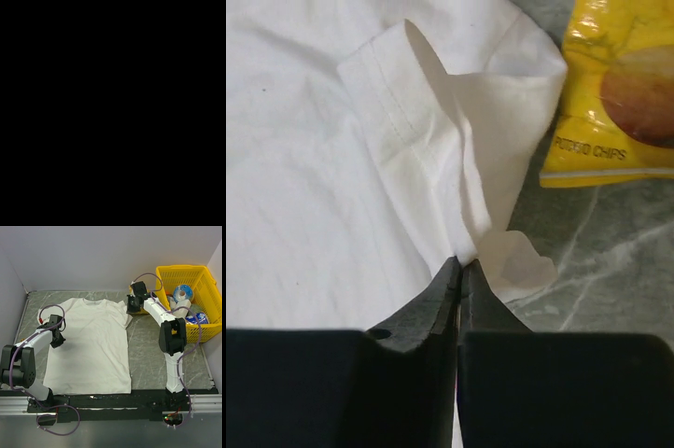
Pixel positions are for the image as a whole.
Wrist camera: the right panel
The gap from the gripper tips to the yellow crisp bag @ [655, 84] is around 11.0cm.
